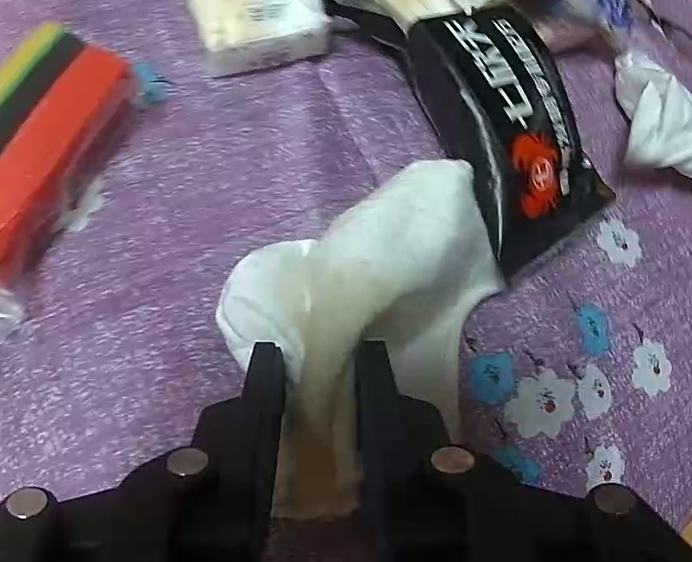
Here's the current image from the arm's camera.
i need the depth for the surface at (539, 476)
6.1 inches
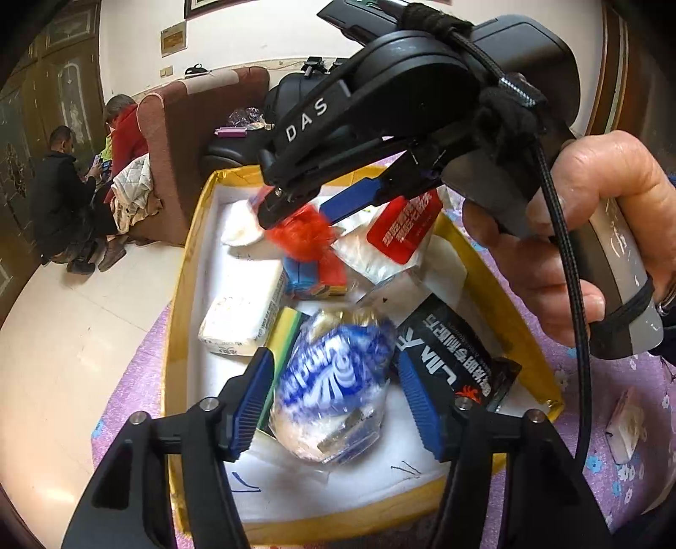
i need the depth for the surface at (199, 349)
6.1 inches
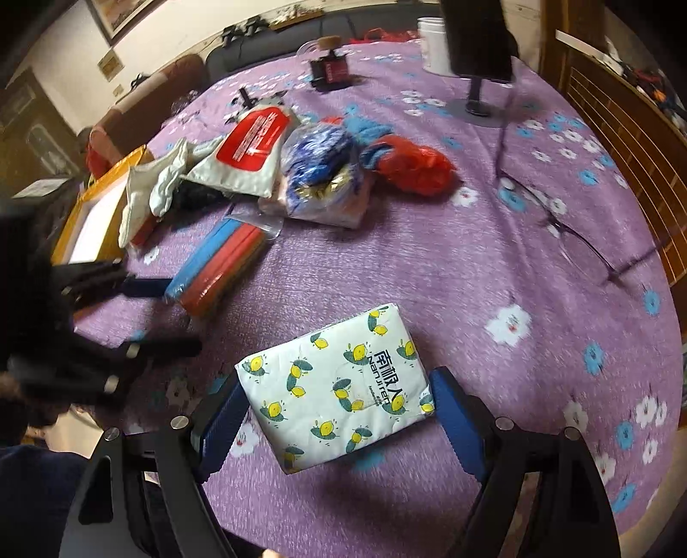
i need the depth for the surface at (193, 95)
45.4 inches
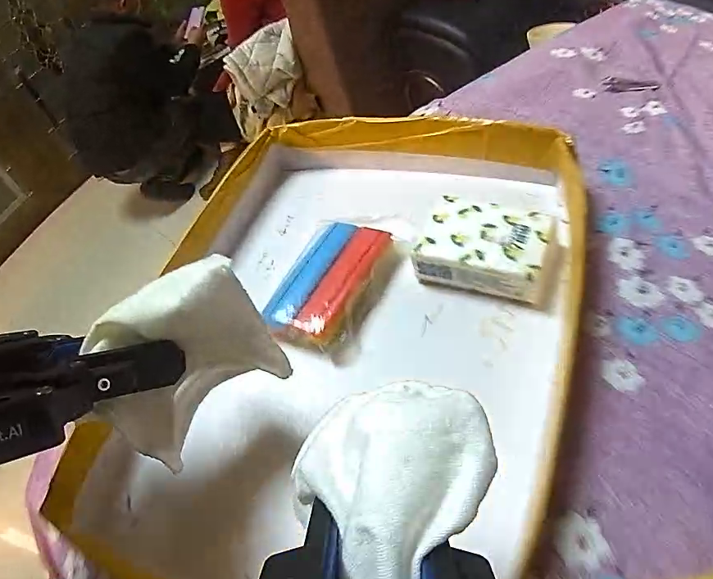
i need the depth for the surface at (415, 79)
53.9 inches
